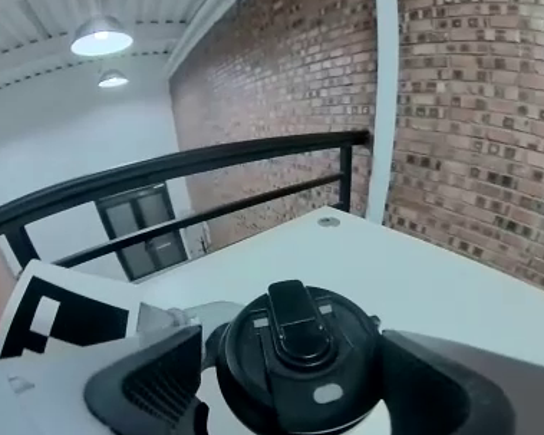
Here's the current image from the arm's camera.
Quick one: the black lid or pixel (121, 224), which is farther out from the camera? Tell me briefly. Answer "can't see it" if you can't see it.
Looks like pixel (121, 224).
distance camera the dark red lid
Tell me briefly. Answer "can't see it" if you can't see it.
can't see it
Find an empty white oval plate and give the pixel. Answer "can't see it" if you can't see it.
can't see it
